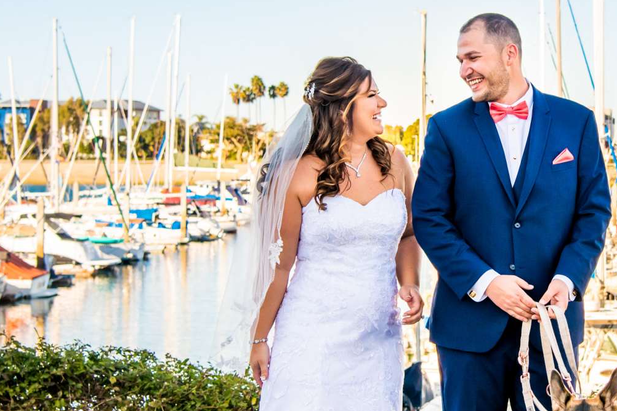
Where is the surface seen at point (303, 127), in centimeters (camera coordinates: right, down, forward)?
(-2, -36, 492)

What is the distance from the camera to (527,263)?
4.57 meters

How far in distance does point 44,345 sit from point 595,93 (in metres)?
16.5

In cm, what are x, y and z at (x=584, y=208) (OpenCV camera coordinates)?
(123, 1, 464)

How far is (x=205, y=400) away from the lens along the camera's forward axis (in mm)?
7607

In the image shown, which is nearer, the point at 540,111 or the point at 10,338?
the point at 540,111

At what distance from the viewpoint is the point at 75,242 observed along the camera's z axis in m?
53.5

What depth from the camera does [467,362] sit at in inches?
181

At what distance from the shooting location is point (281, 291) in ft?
16.2

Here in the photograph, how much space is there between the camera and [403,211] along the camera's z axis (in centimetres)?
490

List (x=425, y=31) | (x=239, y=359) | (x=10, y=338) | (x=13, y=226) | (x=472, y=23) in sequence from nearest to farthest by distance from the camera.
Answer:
1. (x=472, y=23)
2. (x=239, y=359)
3. (x=10, y=338)
4. (x=425, y=31)
5. (x=13, y=226)

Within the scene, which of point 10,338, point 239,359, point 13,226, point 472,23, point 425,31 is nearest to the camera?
point 472,23

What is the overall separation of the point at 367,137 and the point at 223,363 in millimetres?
2278

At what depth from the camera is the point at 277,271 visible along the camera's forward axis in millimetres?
4936

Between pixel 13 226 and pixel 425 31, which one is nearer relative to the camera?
pixel 425 31

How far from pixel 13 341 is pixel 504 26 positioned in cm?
523

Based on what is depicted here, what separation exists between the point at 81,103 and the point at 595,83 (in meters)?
44.7

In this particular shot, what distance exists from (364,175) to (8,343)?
4.68 meters

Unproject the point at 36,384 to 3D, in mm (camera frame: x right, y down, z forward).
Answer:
(-1900, 1267, 7902)

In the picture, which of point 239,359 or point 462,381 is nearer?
point 462,381

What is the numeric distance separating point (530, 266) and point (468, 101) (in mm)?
787

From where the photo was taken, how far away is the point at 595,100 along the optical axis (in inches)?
908

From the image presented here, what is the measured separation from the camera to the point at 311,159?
15.9ft
